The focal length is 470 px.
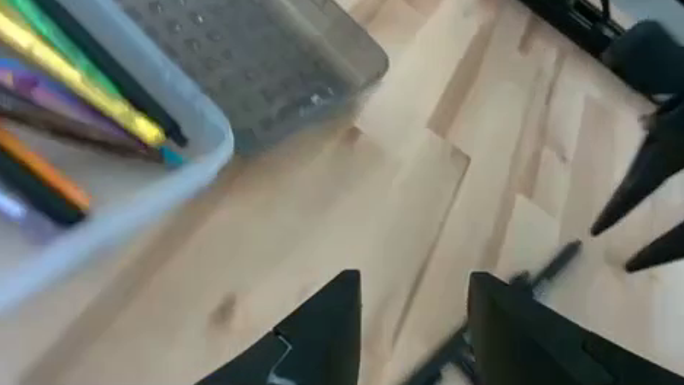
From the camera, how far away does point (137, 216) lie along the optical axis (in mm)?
201

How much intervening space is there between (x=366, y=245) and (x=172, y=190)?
11.4cm

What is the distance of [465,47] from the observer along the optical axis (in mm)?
427

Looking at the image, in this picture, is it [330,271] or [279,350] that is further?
[330,271]

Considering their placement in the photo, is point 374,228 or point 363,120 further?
point 363,120

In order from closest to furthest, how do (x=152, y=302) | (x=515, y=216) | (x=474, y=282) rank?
(x=474, y=282), (x=152, y=302), (x=515, y=216)

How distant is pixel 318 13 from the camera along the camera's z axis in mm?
340

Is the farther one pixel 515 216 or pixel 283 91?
pixel 515 216

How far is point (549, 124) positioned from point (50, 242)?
387mm

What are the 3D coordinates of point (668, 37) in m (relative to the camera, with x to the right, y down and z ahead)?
(0.164, -0.078, 0.228)

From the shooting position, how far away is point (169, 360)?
0.204 metres

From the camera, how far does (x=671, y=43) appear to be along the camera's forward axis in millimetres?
228

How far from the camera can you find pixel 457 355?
0.830 feet

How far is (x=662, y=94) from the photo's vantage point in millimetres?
242

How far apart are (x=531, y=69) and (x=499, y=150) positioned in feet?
0.452

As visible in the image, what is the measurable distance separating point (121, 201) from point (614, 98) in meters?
0.494

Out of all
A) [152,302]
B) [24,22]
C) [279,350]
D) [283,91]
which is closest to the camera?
[279,350]

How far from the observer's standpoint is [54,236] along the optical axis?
0.685ft

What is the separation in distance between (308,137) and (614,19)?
49.4cm

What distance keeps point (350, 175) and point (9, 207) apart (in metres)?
0.172

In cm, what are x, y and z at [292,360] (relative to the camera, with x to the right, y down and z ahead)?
(-0.7, 2.3, 6.5)

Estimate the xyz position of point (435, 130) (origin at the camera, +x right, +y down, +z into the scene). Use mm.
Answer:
(70, -46, 351)

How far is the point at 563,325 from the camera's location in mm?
74
